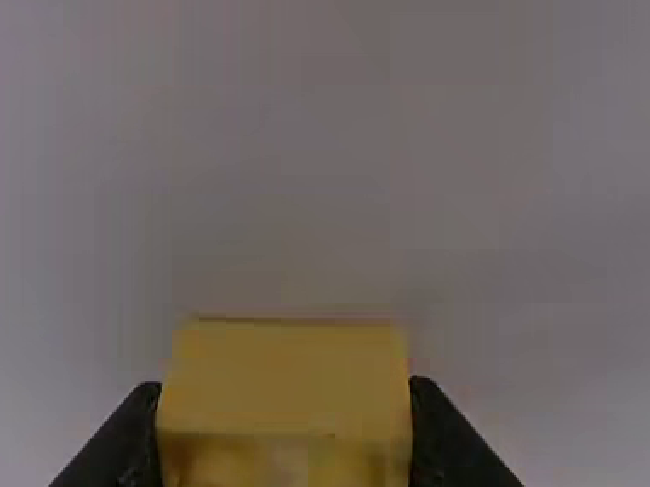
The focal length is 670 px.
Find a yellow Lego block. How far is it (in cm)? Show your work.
Pixel: (283, 418)
Opposite edges: (160, 448), (410, 448)
Size in pixels = 410 − 160 = 250 px
True size ≈ 2.9 cm
Distance = focal length × true size ÷ size in pixels = 670 × 2.9 ÷ 250 = 7.8 cm
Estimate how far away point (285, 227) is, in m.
0.085
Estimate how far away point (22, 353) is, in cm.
10.3
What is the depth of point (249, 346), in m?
0.090
